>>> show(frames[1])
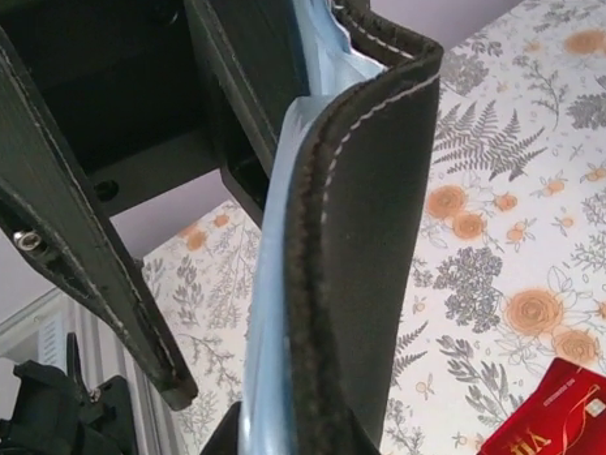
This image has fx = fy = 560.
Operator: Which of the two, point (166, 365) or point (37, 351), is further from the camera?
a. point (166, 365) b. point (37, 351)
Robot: b
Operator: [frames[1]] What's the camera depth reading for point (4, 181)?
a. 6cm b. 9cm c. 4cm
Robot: b
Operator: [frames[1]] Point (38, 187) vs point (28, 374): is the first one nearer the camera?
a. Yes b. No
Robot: a
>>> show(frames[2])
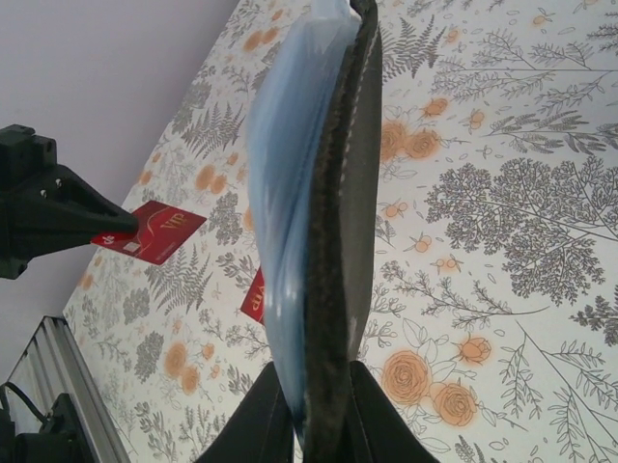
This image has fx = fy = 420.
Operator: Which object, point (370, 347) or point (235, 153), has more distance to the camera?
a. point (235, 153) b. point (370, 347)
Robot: a
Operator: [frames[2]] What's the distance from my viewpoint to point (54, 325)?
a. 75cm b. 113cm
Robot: a
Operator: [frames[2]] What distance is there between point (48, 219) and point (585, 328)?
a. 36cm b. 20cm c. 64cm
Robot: a
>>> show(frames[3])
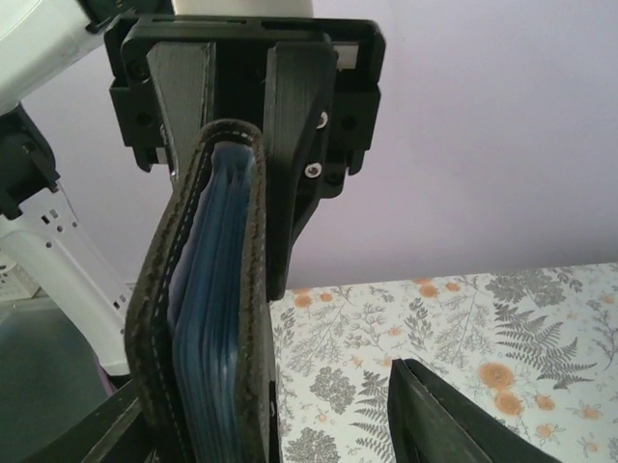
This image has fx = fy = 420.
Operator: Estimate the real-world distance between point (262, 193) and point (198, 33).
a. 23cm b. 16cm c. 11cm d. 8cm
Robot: d
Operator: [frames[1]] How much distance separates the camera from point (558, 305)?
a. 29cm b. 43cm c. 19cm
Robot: b
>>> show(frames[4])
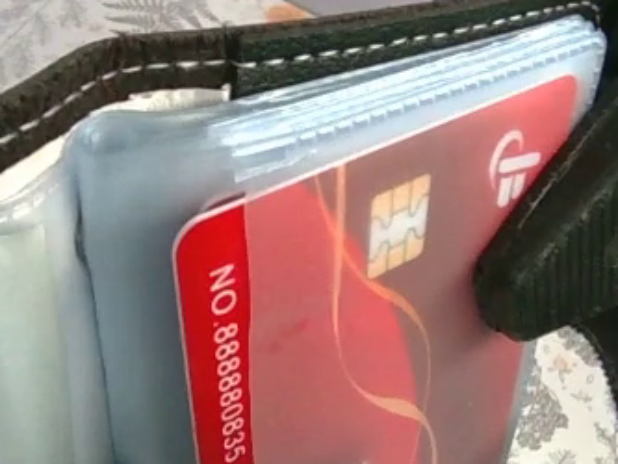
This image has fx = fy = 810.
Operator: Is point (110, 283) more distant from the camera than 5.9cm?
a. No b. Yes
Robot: b
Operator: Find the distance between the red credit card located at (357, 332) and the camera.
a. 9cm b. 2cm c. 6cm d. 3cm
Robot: a
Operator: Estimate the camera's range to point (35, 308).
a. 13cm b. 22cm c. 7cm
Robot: c
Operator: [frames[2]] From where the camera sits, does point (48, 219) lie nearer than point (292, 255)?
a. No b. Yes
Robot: a
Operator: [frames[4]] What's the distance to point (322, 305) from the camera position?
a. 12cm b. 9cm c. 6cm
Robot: b
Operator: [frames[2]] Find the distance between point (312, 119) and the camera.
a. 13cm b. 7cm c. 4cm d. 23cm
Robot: b
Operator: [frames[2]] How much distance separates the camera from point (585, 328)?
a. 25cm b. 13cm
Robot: a
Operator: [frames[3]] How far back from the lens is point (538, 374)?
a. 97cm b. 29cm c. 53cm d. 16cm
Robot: c
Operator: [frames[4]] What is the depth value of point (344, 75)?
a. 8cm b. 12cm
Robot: a
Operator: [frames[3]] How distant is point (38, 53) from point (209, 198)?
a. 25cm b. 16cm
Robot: a
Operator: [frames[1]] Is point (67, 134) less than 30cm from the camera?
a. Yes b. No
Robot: a
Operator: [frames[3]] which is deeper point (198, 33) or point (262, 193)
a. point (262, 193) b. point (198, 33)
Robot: b
